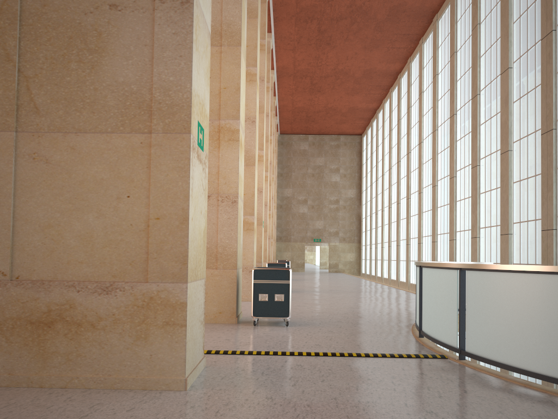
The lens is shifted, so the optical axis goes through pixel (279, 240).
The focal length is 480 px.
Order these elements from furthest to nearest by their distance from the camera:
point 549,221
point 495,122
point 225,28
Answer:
point 495,122, point 549,221, point 225,28

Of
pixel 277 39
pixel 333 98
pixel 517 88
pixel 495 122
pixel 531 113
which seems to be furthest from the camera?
pixel 333 98

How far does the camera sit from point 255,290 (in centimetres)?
1274

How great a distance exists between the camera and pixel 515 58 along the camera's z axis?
20016mm

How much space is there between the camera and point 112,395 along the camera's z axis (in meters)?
6.28

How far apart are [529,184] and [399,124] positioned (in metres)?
22.9

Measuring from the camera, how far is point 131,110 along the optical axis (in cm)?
674

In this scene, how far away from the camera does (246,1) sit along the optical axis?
14596mm

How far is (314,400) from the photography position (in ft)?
20.3

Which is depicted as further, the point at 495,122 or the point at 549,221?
the point at 495,122

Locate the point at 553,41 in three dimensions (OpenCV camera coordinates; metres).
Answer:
(9.64, -7.00, 16.94)

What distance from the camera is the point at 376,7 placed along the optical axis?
2987 cm

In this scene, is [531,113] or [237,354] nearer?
[237,354]

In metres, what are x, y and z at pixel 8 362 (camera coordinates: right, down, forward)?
(-3.71, 1.66, 6.62)

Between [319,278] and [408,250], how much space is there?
9.10m

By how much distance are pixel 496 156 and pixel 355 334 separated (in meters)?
14.2

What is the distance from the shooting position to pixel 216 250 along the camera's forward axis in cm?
1327

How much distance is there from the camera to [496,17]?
21987mm

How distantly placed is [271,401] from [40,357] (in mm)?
3249

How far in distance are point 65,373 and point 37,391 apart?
390mm

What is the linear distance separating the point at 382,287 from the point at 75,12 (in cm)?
2684

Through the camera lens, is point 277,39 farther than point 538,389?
Yes

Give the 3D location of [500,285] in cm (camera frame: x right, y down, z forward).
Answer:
(355, 71, 773)
